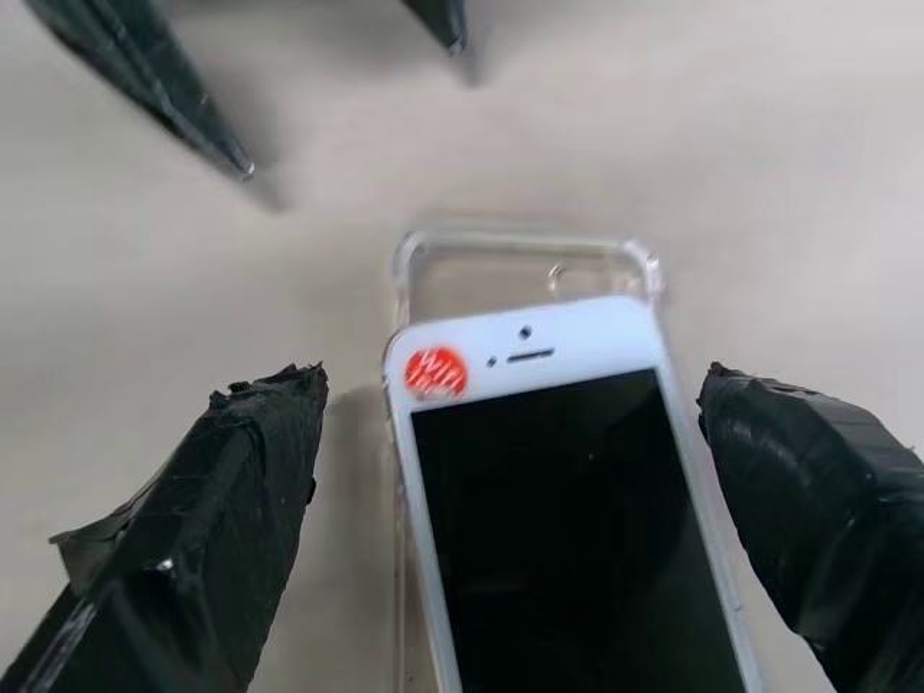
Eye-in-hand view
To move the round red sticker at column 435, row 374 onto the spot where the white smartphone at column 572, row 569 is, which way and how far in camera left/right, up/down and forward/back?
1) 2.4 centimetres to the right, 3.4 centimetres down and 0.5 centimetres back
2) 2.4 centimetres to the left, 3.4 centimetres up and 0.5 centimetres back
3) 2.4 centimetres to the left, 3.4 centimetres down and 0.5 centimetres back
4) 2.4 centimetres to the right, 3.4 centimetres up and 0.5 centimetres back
1) 2.4 centimetres to the right, 3.4 centimetres down and 0.5 centimetres back
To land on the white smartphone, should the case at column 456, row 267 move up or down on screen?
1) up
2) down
2) down
